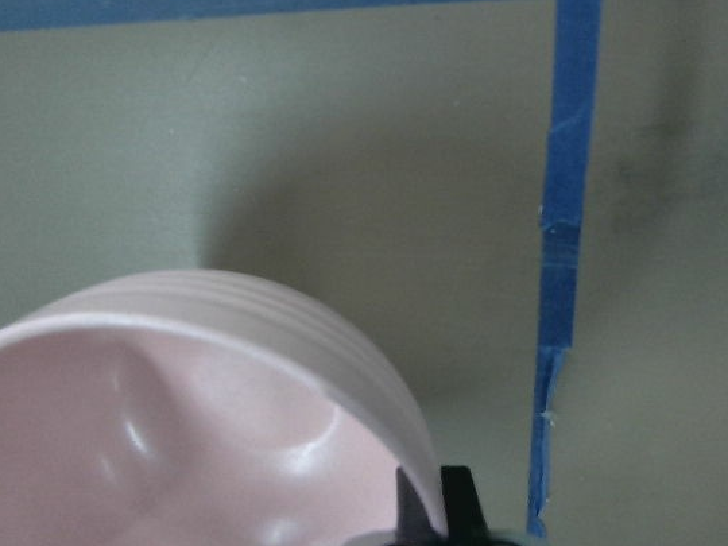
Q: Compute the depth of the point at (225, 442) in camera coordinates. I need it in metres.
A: 0.182 m.
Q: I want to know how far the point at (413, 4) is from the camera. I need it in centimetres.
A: Roughly 14.9 cm.
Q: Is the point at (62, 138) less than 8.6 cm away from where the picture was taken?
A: No.
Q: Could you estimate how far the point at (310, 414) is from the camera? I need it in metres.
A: Maybe 0.179 m.
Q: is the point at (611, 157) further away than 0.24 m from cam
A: No.
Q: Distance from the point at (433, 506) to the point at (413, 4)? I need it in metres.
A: My estimate is 0.113 m.
